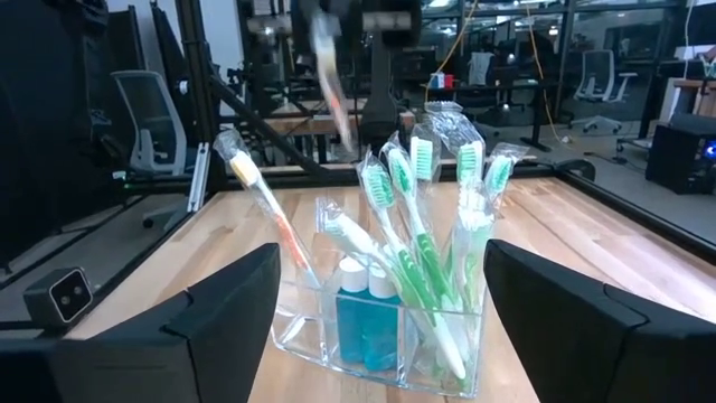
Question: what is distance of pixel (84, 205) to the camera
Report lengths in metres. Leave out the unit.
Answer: 2.954

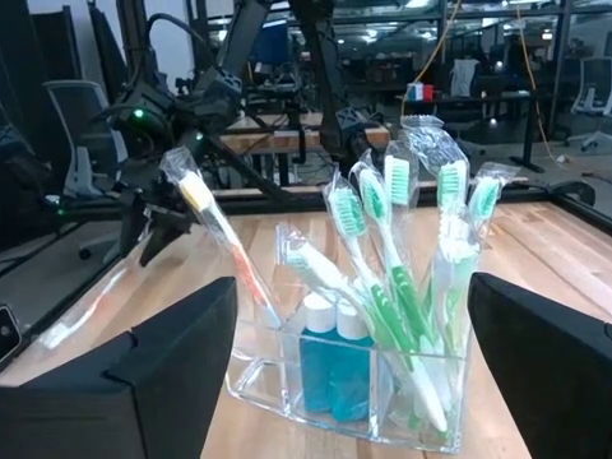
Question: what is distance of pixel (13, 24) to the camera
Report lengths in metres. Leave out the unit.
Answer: 3.028

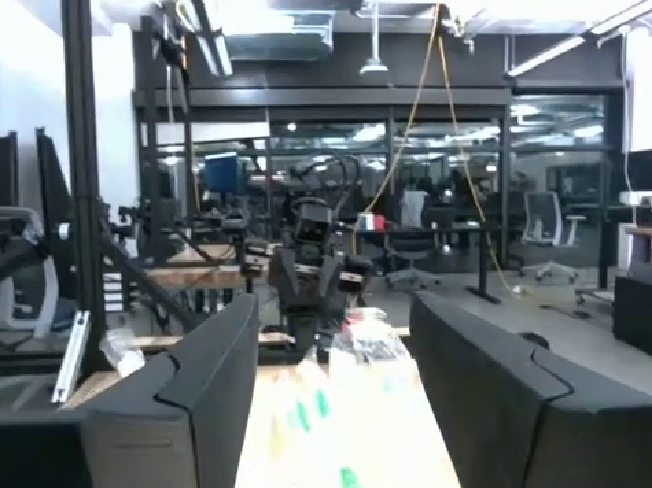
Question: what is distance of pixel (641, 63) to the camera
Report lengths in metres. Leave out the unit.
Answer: 5.104

